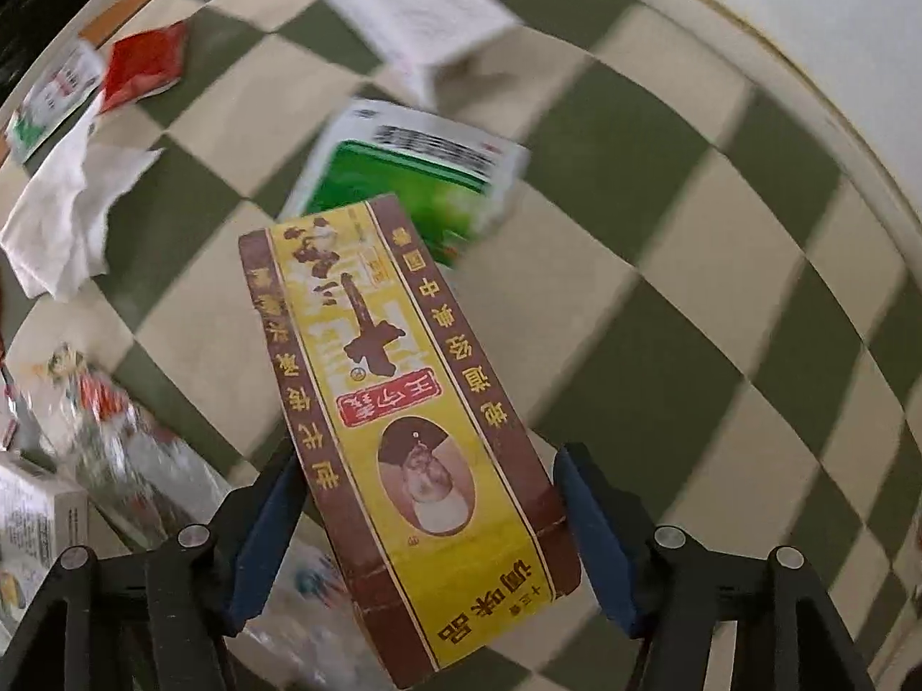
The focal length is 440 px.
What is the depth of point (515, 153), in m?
0.19
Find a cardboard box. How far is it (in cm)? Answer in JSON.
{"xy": [435, 498], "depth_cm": 10.1}
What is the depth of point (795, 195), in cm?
18.8
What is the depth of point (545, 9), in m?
0.21
